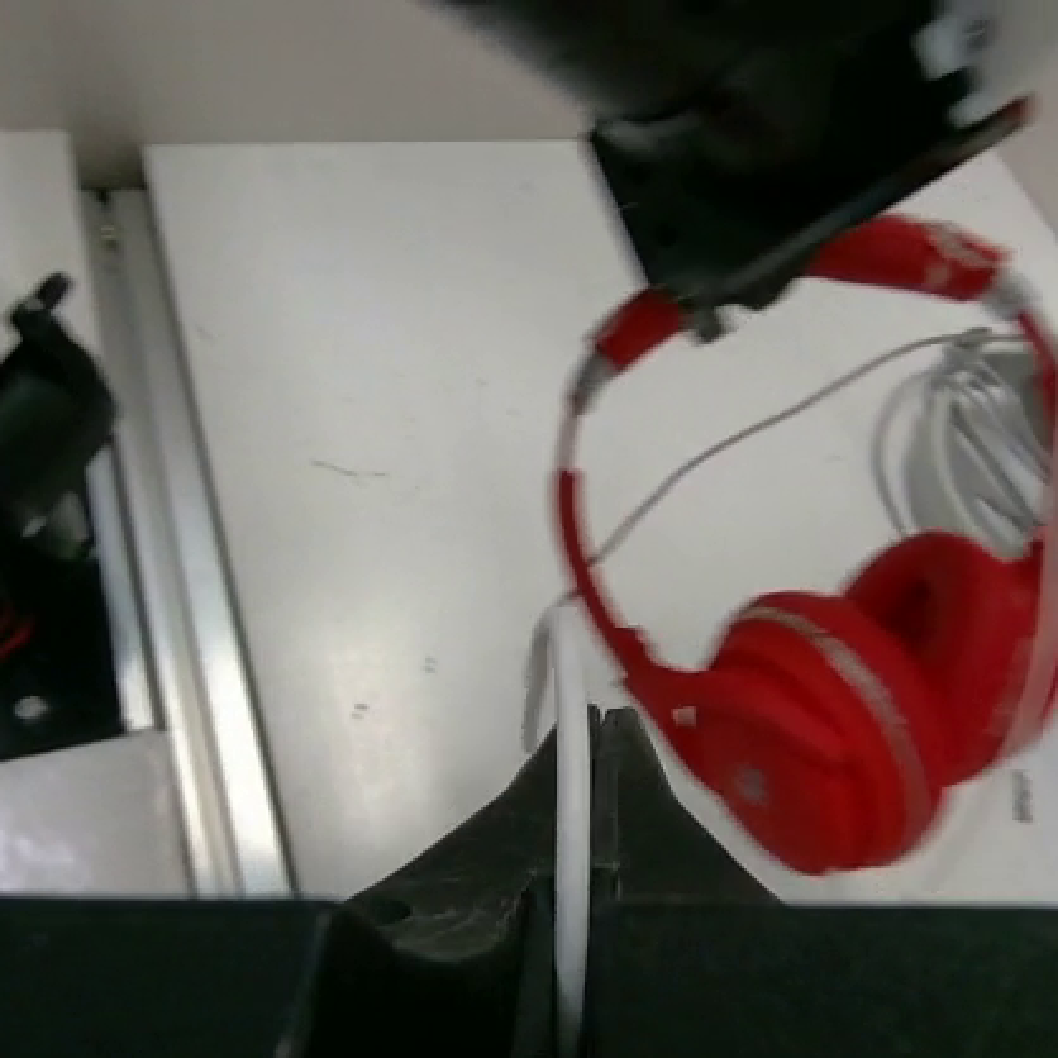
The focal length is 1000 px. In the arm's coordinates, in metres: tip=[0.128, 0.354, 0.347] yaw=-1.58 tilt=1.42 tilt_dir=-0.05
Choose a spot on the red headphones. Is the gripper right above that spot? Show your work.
Red headphones: pixel (833, 715)
Going straight down, the gripper lands at: (434, 1031)
Error right in the picture: about 0.084 m
Error up in the picture: about 0.052 m
Picture right, in the arm's axes = (cos(yaw), sin(yaw)) = (cos(-1.58), sin(-1.58)) = (-0.009, -1.000)
Picture up, in the arm's axes = (-sin(yaw), cos(yaw)) = (1.000, -0.009)
Move = error right * picture right + error up * picture up = 0.084 * (-0.009, -1.000) + 0.052 * (1.000, -0.009) = (0.051, -0.084) m
Target = tip + move = (0.128, 0.354) + (0.051, -0.084) = (0.179, 0.270) m
Distance to move = sqrt(0.051^2 + (-0.084)^2) = 0.098 m
Lined up (within 0.02 m)? 0.098 >= 0.02, so no
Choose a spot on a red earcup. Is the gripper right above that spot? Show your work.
Red earcup: pixel (816, 659)
Going straight down, the gripper lands at: (434, 1031)
Error right in the picture: about 0.079 m
Error up in the picture: about 0.068 m
Picture right, in the arm's axes = (cos(yaw), sin(yaw)) = (cos(-1.58), sin(-1.58)) = (-0.009, -1.000)
Picture up, in the arm's axes = (-sin(yaw), cos(yaw)) = (1.000, -0.009)
Move = error right * picture right + error up * picture up = 0.079 * (-0.009, -1.000) + 0.068 * (1.000, -0.009) = (0.067, -0.080) m
Target = tip + move = (0.128, 0.354) + (0.067, -0.080) = (0.195, 0.274) m
Distance to move = sqrt(0.067^2 + (-0.080)^2) = 0.104 m
Lined up (within 0.02 m)? 0.104 >= 0.02, so no
